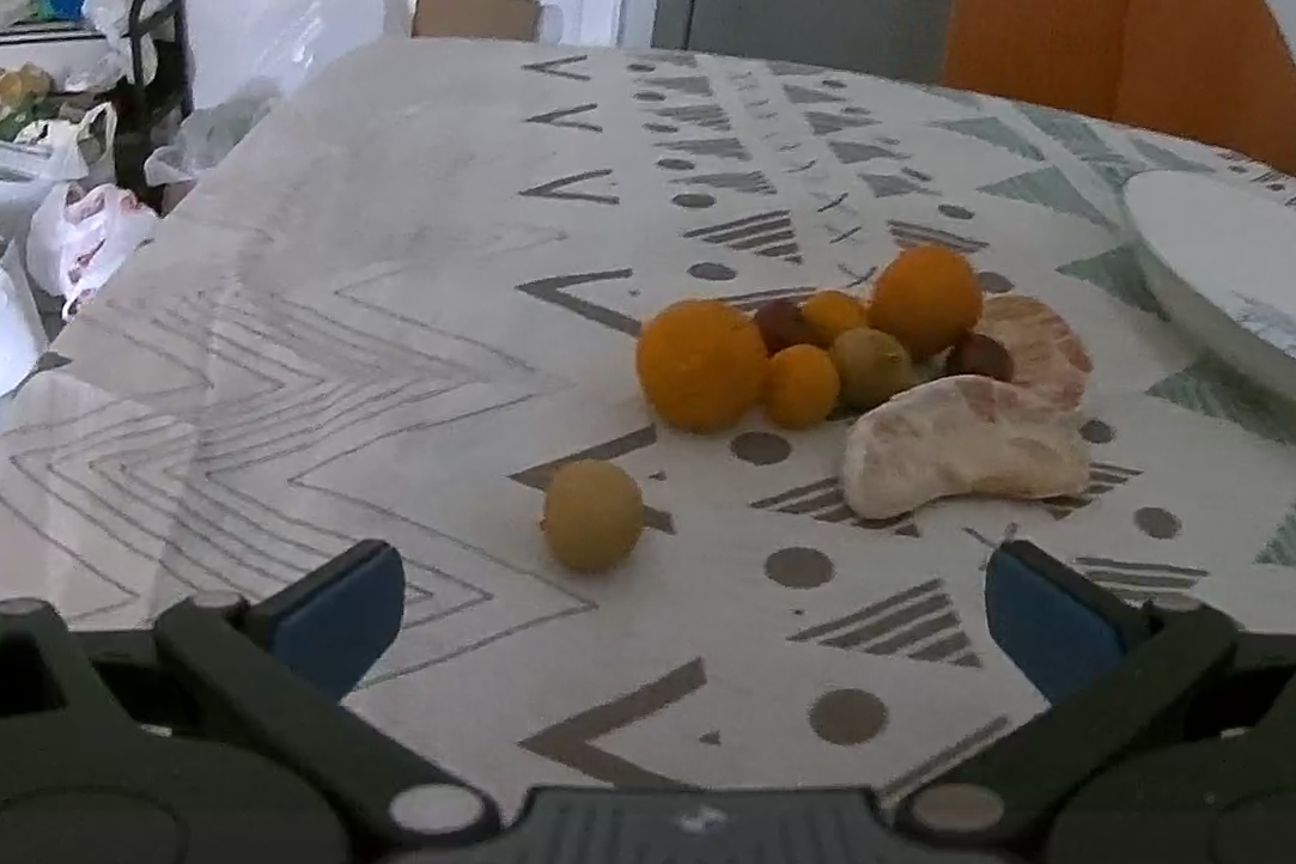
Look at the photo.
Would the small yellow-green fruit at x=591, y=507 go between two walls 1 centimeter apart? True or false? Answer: false
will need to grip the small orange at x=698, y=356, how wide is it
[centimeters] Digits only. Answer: 3.8
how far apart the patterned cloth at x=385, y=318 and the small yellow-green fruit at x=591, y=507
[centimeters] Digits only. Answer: 11.9
